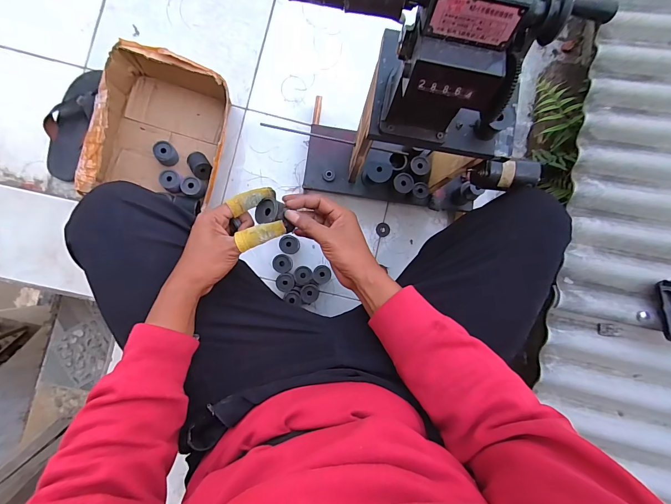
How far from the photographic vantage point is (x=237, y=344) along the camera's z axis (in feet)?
1.457

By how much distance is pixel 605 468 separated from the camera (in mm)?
292

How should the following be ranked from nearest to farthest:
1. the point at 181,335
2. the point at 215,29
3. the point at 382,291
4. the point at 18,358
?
the point at 181,335
the point at 382,291
the point at 215,29
the point at 18,358

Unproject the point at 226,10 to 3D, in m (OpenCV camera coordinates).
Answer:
(-0.275, -0.608, 0.813)

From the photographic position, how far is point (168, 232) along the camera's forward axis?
1.539 ft

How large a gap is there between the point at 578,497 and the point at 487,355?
6.39 inches

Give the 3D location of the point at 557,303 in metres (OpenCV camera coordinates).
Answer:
(0.436, 0.102, 0.635)

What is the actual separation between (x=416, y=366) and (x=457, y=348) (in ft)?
0.181

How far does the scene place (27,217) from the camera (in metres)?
0.713

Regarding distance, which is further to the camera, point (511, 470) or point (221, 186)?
point (221, 186)

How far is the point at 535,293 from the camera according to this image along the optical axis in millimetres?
497

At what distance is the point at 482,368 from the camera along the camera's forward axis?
39.3 centimetres

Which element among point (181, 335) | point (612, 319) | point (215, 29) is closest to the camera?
point (181, 335)

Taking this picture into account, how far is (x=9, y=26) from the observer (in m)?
0.781

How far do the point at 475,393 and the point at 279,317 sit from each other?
0.270 metres

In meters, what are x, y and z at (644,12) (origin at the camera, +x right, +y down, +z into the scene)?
(0.643, -0.498, 0.671)

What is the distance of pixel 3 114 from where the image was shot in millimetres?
760

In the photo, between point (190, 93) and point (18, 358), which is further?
point (18, 358)

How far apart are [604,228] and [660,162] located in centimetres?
16.1

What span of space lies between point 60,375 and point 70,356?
0.183 ft

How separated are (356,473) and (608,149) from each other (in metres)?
0.772

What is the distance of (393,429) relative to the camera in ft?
1.104
